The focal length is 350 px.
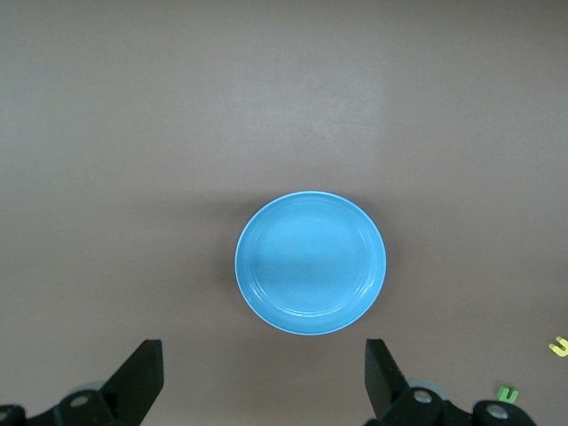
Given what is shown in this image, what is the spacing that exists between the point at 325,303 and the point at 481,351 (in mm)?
243

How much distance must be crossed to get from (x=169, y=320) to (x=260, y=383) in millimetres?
164

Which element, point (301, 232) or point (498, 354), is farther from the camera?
point (498, 354)

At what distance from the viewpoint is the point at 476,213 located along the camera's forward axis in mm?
461

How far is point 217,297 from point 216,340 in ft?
0.22

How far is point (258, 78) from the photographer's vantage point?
17.03 inches

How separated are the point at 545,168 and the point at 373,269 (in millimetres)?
263

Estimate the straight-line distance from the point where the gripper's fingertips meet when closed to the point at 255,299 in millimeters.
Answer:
307

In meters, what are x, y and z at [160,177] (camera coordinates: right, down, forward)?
(-0.168, -0.053, 0.456)

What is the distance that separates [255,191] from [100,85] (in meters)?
0.24

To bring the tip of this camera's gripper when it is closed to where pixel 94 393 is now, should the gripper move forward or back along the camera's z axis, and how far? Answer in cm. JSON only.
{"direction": "back", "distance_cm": 5.5}

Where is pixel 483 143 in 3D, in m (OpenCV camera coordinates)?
(0.256, -0.096, 0.444)

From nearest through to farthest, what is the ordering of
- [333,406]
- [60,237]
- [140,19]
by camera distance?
[140,19] < [60,237] < [333,406]

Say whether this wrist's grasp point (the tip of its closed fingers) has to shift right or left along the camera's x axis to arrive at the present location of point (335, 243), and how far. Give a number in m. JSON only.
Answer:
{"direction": "right", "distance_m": 0.077}

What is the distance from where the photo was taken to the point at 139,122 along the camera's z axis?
443 millimetres

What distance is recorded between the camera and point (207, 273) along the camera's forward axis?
480 millimetres

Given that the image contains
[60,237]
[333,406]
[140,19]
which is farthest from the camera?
[333,406]

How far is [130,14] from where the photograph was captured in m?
0.42

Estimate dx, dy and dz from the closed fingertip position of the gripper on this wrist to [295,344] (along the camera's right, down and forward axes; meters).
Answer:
(0.024, 0.124, 0.335)

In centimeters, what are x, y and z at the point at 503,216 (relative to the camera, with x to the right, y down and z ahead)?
(29.3, 0.0, 46.2)

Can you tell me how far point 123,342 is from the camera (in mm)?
501

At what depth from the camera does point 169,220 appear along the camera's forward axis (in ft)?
1.53

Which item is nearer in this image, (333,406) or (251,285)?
(251,285)

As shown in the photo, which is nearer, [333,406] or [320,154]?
[320,154]

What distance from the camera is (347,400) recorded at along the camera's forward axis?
515 millimetres

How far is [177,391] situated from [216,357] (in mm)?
85

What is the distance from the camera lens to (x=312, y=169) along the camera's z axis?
0.45 meters
